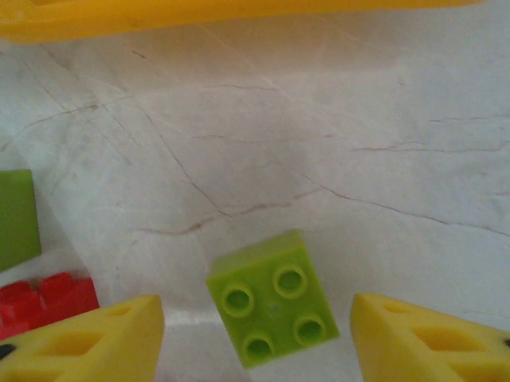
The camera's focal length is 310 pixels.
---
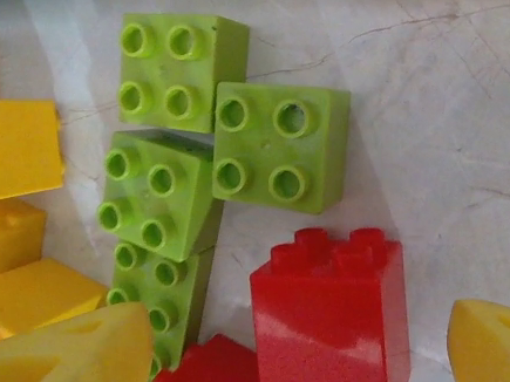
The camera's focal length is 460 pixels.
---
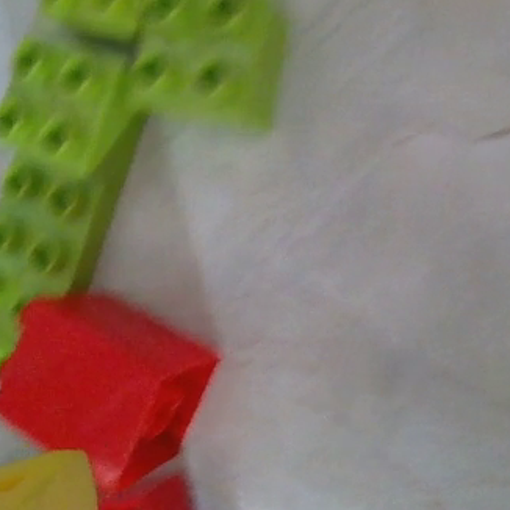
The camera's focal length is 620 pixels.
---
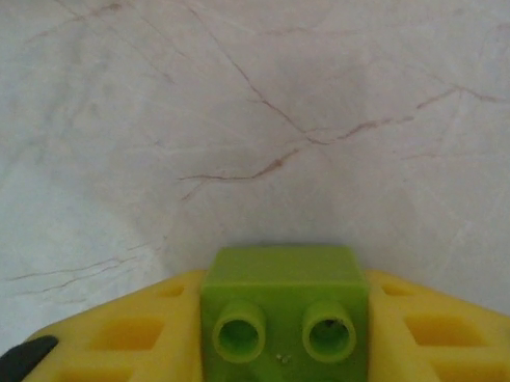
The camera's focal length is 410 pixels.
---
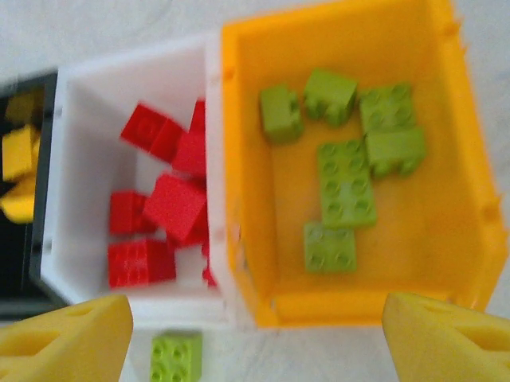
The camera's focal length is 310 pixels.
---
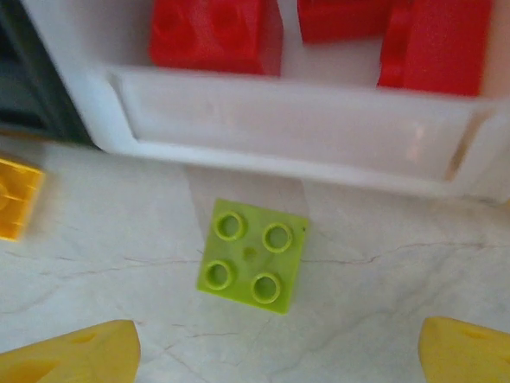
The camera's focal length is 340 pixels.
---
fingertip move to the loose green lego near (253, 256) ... left by 0.008 m / up by 0.011 m / forward by 0.023 m
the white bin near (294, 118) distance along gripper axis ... 0.021 m
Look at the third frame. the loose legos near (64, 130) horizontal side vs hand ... left
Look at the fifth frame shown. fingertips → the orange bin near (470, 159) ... 0.115 m
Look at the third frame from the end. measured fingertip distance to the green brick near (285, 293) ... 0.018 m
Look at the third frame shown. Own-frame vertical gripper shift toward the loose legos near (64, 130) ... up
